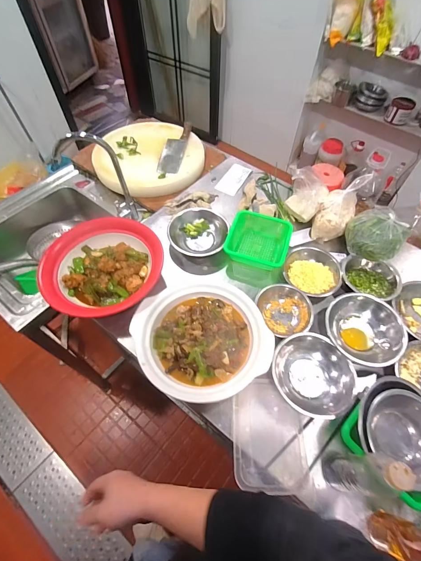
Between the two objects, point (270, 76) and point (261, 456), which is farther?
point (270, 76)

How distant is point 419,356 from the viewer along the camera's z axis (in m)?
0.664

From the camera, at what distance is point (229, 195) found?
1.019m

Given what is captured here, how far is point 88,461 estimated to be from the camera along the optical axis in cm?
127.6

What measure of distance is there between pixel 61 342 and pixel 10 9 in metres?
2.149

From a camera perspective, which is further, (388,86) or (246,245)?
(388,86)

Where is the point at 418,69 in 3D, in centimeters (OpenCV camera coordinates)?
(122.2, -123.8, 162.1)

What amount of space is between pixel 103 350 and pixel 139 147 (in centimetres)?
100.6

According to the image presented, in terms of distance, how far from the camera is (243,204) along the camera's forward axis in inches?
37.41

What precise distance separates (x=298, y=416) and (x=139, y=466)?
3.278 ft

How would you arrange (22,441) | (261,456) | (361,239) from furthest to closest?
(22,441) → (361,239) → (261,456)

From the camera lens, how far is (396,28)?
5.122ft

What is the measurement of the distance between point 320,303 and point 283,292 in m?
0.112

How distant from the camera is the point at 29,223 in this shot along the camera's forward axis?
1107mm

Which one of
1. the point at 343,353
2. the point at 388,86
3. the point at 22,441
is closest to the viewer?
the point at 343,353

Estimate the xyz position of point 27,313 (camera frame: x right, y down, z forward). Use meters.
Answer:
(-0.517, 0.094, 0.811)

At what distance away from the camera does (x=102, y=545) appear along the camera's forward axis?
1100 millimetres

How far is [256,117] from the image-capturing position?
241.0 cm

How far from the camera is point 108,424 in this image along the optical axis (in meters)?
1.343

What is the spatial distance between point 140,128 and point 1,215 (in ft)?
2.081

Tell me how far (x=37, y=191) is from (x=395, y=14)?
2.075 metres

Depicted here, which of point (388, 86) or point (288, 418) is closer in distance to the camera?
point (288, 418)

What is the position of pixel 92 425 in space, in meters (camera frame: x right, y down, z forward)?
(-0.559, 0.692, 1.342)
